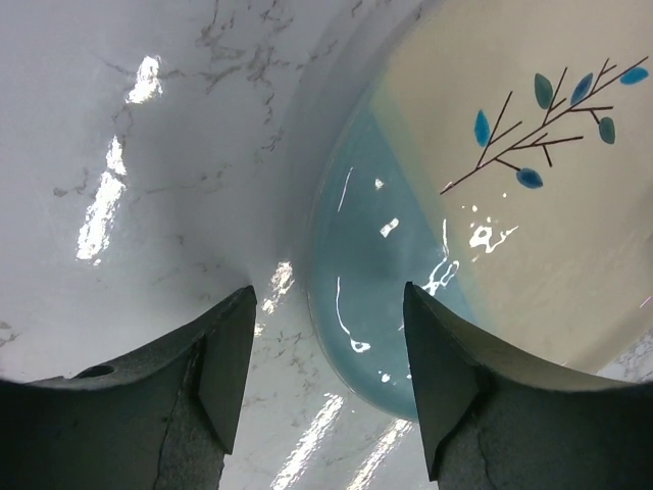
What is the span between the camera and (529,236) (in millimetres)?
179

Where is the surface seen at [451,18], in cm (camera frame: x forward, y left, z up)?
(12.5, -3.8, 7.2)

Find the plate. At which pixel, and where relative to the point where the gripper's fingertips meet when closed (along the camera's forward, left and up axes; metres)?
[531,204], offset (0.019, -0.086, 0.036)

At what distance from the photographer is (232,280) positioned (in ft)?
0.484

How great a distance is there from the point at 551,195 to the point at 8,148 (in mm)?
194

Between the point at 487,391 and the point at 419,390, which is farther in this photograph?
the point at 419,390

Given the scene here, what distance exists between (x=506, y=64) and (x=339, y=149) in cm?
6.6

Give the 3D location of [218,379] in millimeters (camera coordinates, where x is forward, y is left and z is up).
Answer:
(101, 29, -34)

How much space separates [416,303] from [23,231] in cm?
12.3

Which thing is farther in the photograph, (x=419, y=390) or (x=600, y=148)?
(x=600, y=148)

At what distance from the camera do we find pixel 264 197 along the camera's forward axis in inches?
5.40

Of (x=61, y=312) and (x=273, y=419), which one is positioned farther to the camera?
(x=273, y=419)

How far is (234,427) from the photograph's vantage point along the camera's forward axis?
0.382ft

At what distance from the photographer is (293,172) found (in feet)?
0.447

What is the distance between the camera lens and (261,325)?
16.0cm

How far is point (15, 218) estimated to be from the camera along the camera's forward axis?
0.118 metres

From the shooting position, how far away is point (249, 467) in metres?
0.195

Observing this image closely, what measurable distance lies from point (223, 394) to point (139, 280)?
56 millimetres
